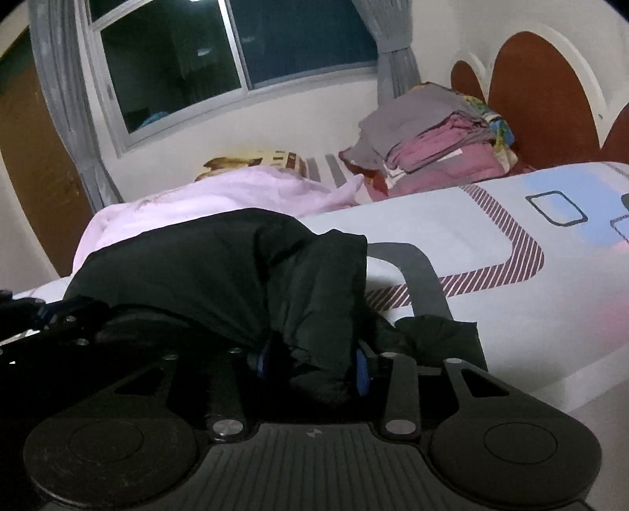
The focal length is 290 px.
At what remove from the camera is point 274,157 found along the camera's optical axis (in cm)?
124.7

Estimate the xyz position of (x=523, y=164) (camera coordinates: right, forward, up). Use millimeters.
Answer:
(839, 884, 433)

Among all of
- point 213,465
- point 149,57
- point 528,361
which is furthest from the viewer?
point 149,57

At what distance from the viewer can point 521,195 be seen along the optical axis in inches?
10.54

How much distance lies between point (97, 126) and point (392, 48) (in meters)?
1.78

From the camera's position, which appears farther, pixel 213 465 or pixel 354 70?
pixel 354 70

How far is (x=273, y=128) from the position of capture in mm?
1454

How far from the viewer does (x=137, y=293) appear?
0.503ft

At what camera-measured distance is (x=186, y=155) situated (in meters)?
1.49

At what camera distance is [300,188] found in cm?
61.2

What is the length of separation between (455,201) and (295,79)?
1.45 meters

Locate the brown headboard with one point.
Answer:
(543, 102)

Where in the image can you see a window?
(236, 47)

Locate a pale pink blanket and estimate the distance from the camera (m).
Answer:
(220, 197), 0.554 m

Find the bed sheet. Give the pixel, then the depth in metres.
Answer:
(491,244), 0.220 metres

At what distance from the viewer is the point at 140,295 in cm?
15.3

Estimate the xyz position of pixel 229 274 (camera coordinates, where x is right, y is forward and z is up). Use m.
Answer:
(-0.046, 0.156, -0.001)

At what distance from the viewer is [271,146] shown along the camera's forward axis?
150.1cm

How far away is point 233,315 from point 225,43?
1.71 meters

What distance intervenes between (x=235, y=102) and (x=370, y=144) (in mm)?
801

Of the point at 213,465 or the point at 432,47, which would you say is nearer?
the point at 213,465
